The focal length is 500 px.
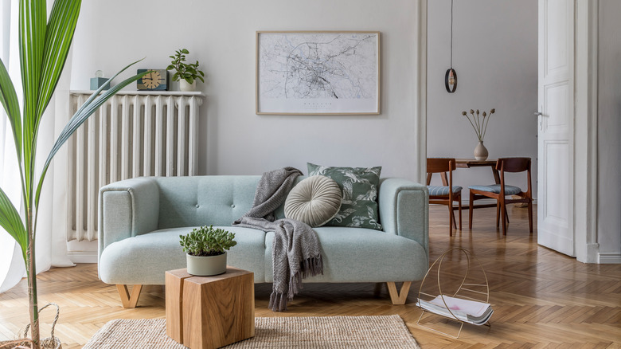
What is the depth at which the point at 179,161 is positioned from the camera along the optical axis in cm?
378

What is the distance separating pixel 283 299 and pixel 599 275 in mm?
2333

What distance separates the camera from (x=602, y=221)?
3.87 metres

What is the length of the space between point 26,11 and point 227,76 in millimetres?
2335

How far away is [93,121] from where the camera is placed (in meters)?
3.76

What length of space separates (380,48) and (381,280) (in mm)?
1918

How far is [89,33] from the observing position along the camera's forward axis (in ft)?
12.8

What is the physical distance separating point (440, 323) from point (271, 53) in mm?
2370

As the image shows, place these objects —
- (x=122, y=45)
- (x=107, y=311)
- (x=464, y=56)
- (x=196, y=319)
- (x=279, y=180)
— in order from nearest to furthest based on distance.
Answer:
1. (x=196, y=319)
2. (x=107, y=311)
3. (x=279, y=180)
4. (x=122, y=45)
5. (x=464, y=56)

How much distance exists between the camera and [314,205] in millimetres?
3072

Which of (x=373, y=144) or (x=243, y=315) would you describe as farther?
(x=373, y=144)

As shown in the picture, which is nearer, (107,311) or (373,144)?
(107,311)

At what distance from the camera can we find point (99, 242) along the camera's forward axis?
2852mm

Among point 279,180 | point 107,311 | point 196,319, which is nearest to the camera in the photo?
point 196,319

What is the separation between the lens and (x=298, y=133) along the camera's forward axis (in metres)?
3.91

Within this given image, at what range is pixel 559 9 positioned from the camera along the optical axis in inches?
167

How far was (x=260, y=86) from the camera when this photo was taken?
12.7 ft

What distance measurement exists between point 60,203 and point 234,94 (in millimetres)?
1542

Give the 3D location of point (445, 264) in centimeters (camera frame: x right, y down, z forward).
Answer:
(104, 70, 385)

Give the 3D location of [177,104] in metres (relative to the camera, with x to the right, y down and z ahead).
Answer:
(-1.02, -0.53, 3.81)

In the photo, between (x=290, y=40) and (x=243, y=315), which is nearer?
(x=243, y=315)

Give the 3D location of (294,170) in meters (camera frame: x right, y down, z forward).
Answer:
(-0.11, -0.03, 3.48)

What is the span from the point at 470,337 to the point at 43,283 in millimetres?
2688
